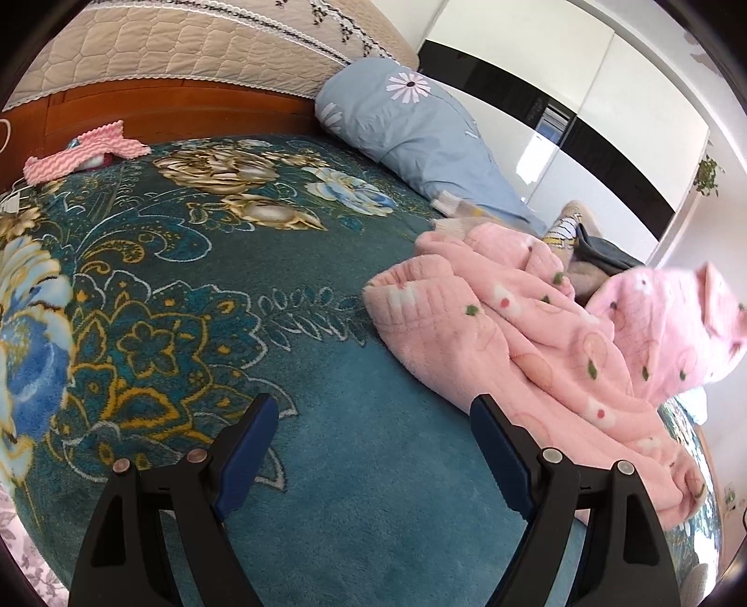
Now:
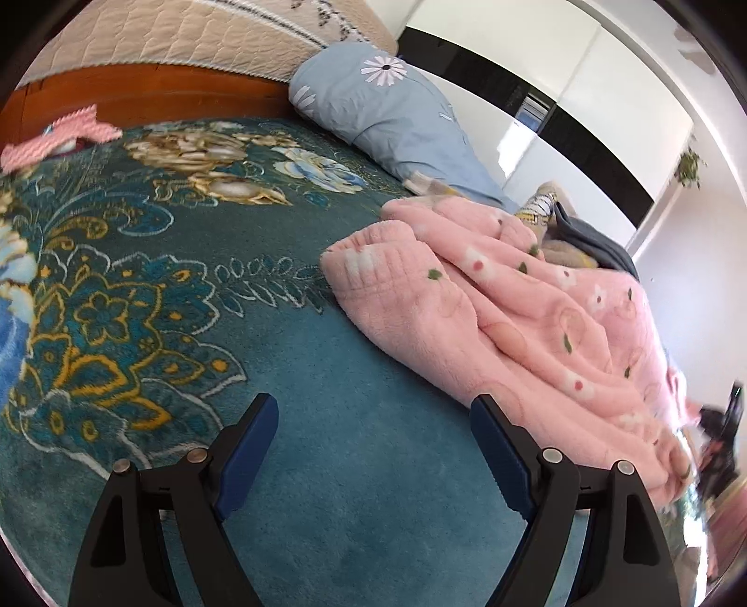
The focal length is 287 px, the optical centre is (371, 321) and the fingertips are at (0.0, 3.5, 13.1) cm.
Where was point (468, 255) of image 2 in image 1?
[496, 293]
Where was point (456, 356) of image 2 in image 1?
[491, 388]
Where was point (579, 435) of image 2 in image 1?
[599, 459]
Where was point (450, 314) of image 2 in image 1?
[484, 347]
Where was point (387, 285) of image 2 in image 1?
[428, 321]
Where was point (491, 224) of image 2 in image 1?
[521, 252]
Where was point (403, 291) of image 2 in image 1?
[443, 327]
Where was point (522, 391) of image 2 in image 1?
[550, 421]
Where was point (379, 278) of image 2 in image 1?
[421, 314]
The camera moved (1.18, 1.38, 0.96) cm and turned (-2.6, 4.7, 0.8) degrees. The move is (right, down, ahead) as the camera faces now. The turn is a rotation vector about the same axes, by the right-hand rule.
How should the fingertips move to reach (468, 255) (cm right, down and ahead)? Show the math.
In image 1: (496, 293)
Lens distortion: too large to triangulate
Estimated depth ≈ 21.6 cm
Right of the camera ≈ 7.7 cm
Down from the camera ≈ -5.3 cm
From the fingertips = (right, down, depth) - fingertips = (7.7, -5.3, 21.6) - (0.0, 3.5, 13.1) = (7.7, -8.8, 8.5) cm
Between the fingers? no
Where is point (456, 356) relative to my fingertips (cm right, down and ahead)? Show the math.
In image 1: (491, 388)
Lens distortion: too large to triangulate
Estimated depth ≈ 15.9 cm
Right of the camera ≈ 4.9 cm
Down from the camera ≈ 2.0 cm
From the fingertips = (right, down, depth) - fingertips = (4.9, 2.0, 15.9) - (0.0, 3.5, 13.1) = (4.9, -1.5, 2.8) cm
Between the fingers? no
